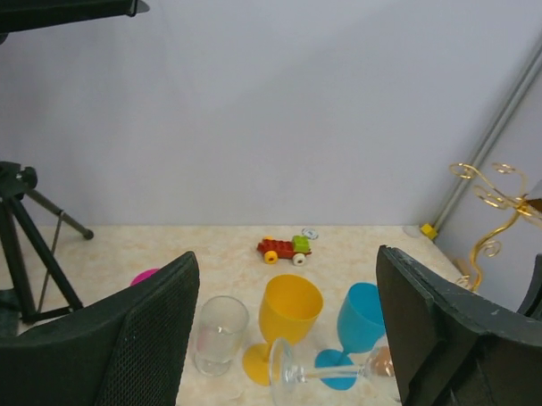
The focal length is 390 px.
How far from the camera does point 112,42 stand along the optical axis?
0.600 m

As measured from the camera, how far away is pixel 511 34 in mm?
803

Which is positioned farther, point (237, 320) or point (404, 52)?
point (404, 52)

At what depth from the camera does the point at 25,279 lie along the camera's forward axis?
1.733 ft

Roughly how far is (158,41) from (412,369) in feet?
2.075

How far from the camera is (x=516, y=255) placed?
0.900 metres

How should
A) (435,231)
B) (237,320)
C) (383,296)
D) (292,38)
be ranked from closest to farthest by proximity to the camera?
(383,296)
(237,320)
(292,38)
(435,231)

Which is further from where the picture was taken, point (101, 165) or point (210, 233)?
point (210, 233)

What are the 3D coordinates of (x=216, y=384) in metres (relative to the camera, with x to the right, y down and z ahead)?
(-0.080, 0.269, 0.572)

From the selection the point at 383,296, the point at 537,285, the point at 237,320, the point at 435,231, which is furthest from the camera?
the point at 435,231

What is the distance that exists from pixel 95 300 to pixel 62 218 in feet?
0.466

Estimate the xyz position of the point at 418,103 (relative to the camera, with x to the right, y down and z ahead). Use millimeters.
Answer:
(329, -222, 842)

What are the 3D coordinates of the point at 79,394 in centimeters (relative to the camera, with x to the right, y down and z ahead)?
(-3.1, 3.1, 6.4)

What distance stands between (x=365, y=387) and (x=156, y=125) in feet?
1.892

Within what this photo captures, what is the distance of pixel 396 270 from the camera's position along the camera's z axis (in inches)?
4.80

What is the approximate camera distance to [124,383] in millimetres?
81

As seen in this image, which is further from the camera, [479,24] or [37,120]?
[479,24]

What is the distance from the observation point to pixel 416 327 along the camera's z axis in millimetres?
102

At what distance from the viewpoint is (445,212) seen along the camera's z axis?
1078 mm

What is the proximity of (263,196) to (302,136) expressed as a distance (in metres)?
0.164

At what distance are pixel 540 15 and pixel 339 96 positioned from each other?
1.581 ft

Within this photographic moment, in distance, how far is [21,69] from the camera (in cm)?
58.7

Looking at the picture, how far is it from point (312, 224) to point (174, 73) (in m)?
0.492
